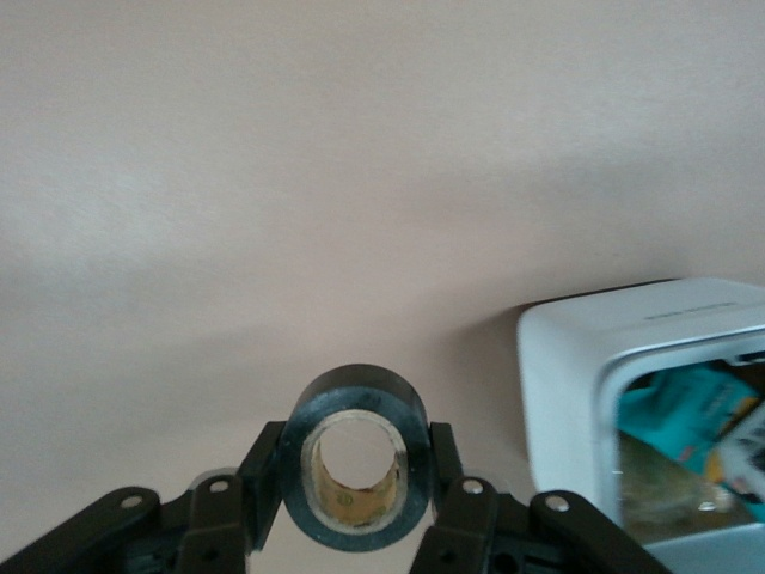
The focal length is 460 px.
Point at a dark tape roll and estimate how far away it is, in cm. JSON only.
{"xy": [347, 519], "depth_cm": 14.8}
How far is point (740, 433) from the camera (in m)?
0.205
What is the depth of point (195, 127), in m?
0.276
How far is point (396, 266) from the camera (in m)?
0.302
